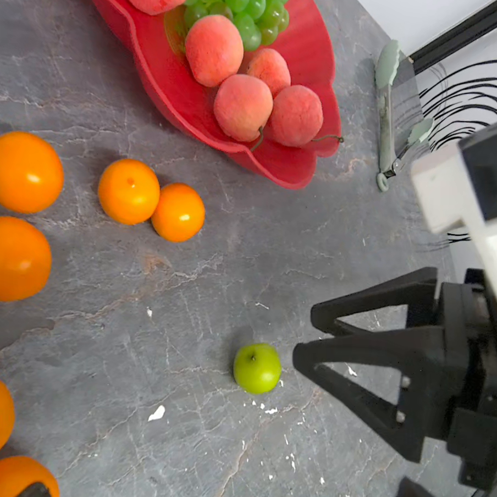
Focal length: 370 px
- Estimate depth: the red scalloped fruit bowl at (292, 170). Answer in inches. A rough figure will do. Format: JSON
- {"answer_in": 11}
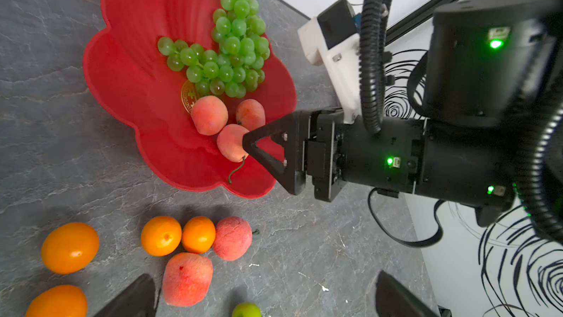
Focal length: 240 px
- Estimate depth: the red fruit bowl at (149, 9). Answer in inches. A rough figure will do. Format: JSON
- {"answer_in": 10}
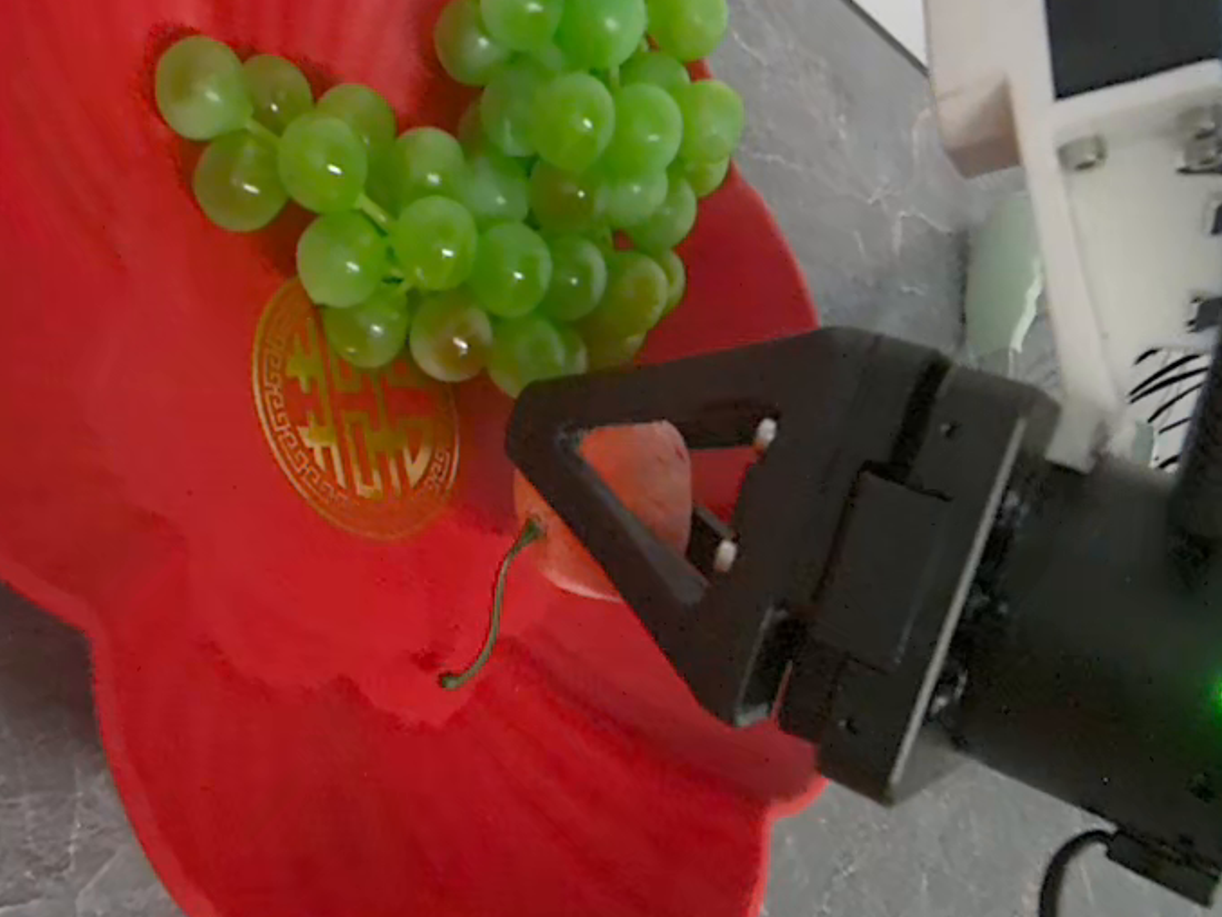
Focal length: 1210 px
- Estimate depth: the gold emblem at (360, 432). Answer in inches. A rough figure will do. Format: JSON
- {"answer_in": 11}
